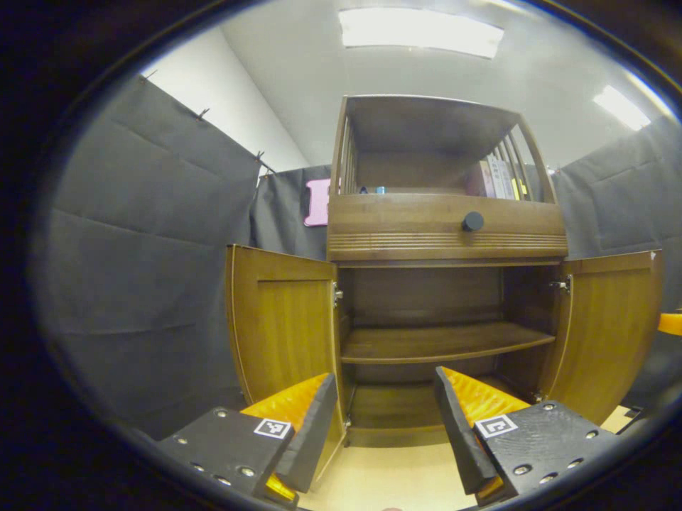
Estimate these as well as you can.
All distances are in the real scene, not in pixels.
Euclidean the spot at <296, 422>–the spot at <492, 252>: 269 mm.
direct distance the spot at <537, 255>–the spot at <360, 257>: 234 mm.
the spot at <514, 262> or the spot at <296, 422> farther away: The spot at <514, 262>.
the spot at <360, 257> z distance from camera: 252 mm.
